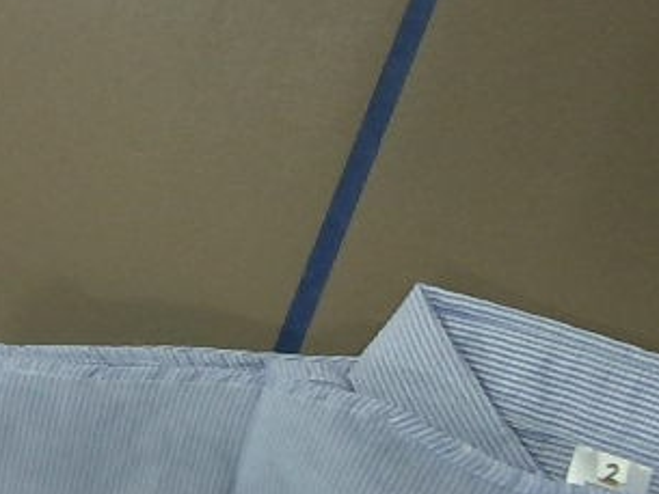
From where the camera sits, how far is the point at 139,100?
1.319ft

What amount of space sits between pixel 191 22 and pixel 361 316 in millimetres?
137

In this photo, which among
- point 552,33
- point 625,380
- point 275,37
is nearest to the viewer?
point 625,380

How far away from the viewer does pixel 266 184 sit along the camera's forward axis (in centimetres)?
38.0

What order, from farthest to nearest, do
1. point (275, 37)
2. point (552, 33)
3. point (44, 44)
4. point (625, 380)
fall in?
point (44, 44)
point (275, 37)
point (552, 33)
point (625, 380)

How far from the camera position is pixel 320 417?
35.7 centimetres

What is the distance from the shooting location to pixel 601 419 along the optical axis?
0.329m

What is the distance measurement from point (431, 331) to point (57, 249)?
160mm

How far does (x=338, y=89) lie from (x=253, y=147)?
3.9 cm

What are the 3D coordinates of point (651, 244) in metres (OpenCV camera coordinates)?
(0.108, -0.001, 0.332)

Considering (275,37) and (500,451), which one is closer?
(500,451)

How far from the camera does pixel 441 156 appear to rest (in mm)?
358

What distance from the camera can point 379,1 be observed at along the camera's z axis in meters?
0.372

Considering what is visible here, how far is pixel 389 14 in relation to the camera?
371mm

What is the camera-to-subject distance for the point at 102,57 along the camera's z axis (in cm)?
41.0

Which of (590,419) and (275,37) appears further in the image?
(275,37)

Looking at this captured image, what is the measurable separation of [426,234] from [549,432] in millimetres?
81

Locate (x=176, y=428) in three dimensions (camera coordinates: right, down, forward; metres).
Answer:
(-0.057, 0.067, 0.372)

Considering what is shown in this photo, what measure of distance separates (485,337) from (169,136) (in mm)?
148

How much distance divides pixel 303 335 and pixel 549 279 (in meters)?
0.092

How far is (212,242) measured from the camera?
0.385 metres

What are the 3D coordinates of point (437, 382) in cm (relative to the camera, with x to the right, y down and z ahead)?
(3.8, 4.8, 34.7)

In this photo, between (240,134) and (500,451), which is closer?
(500,451)
